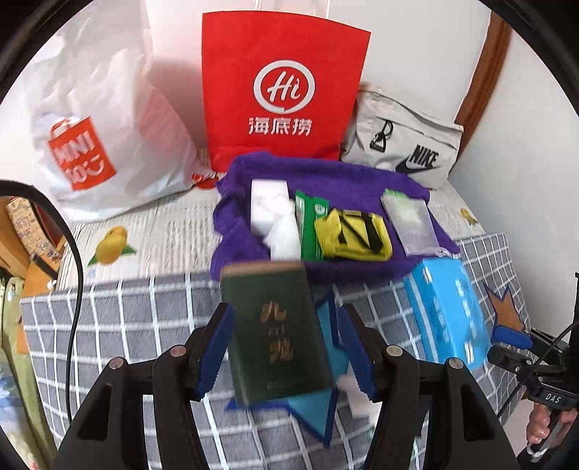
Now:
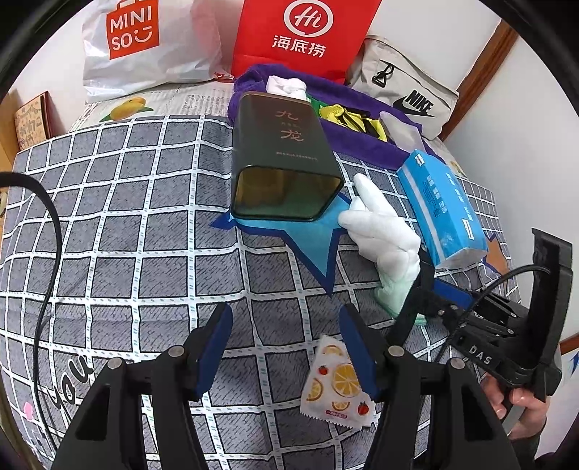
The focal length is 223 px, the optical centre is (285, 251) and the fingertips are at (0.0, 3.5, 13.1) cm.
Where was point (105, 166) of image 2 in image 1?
[112, 343]
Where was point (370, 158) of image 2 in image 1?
[373, 277]
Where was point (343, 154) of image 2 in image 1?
[345, 285]
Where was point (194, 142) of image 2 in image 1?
[188, 321]
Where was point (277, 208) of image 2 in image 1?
[278, 395]
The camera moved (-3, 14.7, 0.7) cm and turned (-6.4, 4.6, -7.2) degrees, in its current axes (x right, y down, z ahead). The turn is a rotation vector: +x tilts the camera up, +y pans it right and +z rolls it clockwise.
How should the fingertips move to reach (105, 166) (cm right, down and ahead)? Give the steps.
In image 1: (112, 343)
Lens distortion: too large to triangulate
Estimated depth ≈ 16.2 cm
Right of the camera ≈ -18.8 cm
Down from the camera ≈ -8.9 cm
From the fingertips = (right, down, depth) - fingertips = (-18.8, -8.9, 16.2) - (0.0, 3.5, 13.1) = (-18.8, -12.4, 3.1) cm
Between the fingers? no
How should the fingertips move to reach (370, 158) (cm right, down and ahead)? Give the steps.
In image 1: (373, 277)
Lens distortion: too large to triangulate
Estimated depth ≈ 27.2 cm
Right of the camera ≈ 11.6 cm
Down from the camera ≈ -12.7 cm
From the fingertips = (right, down, depth) - fingertips = (11.6, -12.7, 27.2) - (0.0, 3.5, 13.1) = (11.6, -16.2, 14.1) cm
Between the fingers? no
